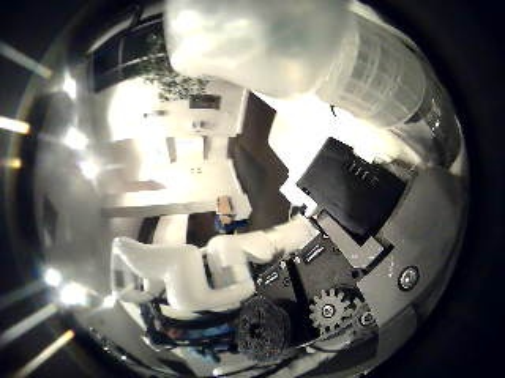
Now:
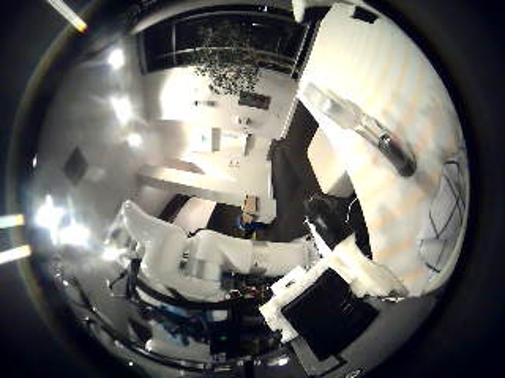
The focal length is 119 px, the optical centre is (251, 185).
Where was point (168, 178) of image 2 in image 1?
[133, 203]
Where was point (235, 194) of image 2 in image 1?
[206, 200]
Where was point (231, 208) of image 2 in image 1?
[204, 216]
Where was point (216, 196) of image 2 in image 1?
[188, 207]
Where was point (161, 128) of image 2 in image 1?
[114, 151]
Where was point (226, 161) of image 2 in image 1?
[186, 169]
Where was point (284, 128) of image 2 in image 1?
[239, 124]
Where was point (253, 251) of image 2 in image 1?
[267, 237]
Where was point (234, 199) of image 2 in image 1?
[206, 205]
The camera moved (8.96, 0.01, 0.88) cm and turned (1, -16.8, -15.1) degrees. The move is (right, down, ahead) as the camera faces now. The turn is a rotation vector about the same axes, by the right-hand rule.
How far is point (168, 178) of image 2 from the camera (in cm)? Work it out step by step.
In image 1: (133, 203)
Lens distortion: too large to triangulate
Depth ≈ 289.0 cm
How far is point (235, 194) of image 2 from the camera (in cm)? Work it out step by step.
In image 1: (206, 200)
Lens distortion: small
Without the rotation = (206, 200) rotated by (-1, 16.8, 15.1) degrees = (240, 194)
Parallax in x = 240 - 235 = 5 px, too small to triangulate
Depth ≈ 288.2 cm
